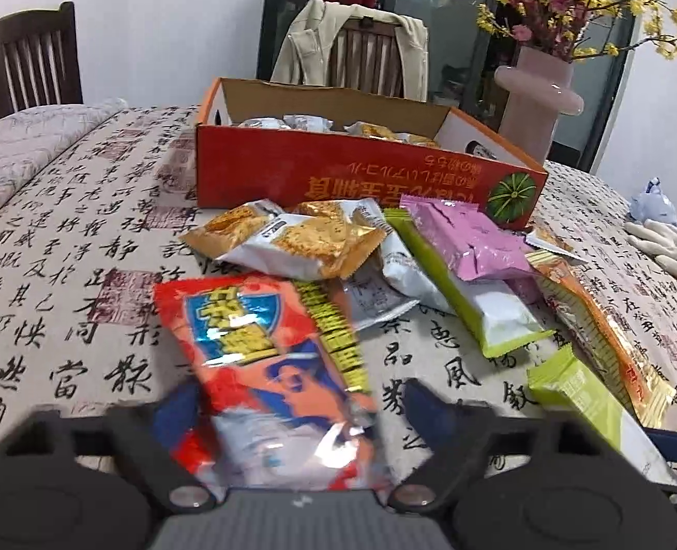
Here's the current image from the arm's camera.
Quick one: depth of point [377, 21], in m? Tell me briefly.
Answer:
1.081 m.
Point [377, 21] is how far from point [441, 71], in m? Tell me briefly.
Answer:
I get 1.257 m.
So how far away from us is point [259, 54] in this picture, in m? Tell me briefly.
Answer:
That's 1.537 m.
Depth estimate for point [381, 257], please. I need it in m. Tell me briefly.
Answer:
It's 0.210 m away.
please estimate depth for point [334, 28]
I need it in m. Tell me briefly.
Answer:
Approximately 1.034 m.
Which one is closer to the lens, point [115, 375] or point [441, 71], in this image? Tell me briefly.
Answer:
Point [115, 375] sits closer.
